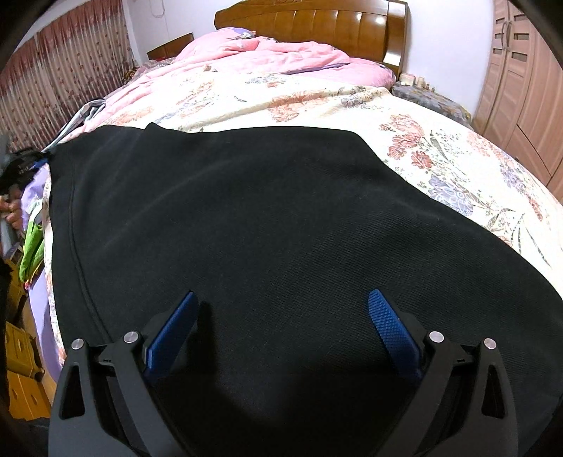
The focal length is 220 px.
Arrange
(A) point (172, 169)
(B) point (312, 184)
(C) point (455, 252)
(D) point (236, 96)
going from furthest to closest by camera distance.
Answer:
(D) point (236, 96) → (A) point (172, 169) → (B) point (312, 184) → (C) point (455, 252)

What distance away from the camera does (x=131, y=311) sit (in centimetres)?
11.7

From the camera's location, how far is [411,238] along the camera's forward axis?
11.9cm

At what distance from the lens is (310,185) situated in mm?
156

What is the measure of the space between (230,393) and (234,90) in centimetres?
46.4

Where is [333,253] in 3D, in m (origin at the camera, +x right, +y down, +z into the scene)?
(0.029, 0.012, 0.125)

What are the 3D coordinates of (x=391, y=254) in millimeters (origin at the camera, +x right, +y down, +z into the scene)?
(64, 13, 118)

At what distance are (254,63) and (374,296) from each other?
102.3 cm

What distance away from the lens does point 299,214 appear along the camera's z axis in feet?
0.477

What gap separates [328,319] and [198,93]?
0.552 m

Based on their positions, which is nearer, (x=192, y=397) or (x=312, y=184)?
(x=192, y=397)

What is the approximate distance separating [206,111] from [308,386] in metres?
0.385

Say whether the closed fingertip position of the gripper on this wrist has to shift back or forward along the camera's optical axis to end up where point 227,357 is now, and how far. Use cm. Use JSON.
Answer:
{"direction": "back", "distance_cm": 2.8}

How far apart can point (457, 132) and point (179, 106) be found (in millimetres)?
546

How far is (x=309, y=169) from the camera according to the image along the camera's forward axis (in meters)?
0.163

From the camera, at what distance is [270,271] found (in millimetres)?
127

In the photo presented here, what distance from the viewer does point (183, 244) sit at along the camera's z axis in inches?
5.64

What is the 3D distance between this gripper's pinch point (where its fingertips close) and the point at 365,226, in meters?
0.065

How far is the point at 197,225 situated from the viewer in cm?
15.2

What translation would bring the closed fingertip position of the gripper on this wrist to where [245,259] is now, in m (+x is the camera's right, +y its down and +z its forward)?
(-0.025, -0.020, 0.005)

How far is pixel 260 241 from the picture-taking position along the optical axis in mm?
139

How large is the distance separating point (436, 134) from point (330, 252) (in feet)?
0.870

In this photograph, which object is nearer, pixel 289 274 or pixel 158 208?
pixel 289 274

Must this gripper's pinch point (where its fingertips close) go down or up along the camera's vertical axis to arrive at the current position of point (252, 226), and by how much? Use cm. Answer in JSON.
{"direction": "up", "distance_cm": 4.1}

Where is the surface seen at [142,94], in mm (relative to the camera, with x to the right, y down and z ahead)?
(-645, -640, 687)

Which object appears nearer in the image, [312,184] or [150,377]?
[150,377]

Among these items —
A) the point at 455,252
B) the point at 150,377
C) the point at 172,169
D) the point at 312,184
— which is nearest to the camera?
the point at 150,377
